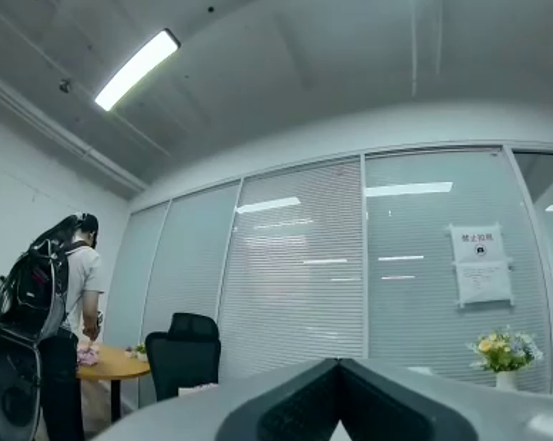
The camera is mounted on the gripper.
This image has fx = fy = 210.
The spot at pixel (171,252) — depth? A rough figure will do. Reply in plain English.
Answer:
The camera is 7 feet from the spot at pixel (171,252).
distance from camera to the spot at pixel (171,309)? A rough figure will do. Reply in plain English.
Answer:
Roughly 6 feet from the viewpoint.
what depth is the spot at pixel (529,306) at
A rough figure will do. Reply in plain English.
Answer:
About 2 feet from the camera.
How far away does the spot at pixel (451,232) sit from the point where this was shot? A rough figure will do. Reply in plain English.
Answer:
3 feet, roughly.
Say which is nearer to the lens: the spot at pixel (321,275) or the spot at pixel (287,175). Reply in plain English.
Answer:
Should be the spot at pixel (321,275).
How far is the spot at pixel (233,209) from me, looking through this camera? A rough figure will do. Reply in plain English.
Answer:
Maybe 6 feet.
